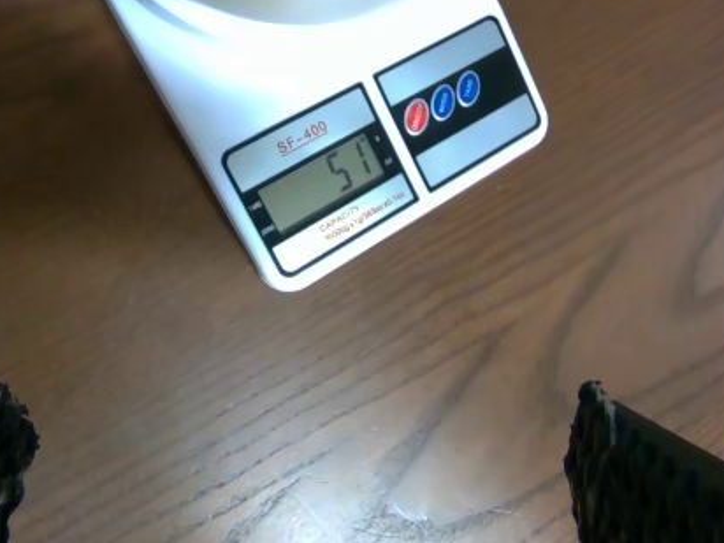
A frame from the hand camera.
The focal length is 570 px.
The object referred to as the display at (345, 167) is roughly 5.0 cm long.
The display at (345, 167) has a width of 1.9 cm.
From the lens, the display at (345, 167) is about 23.1 cm away.
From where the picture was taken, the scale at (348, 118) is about 23.2 cm away.
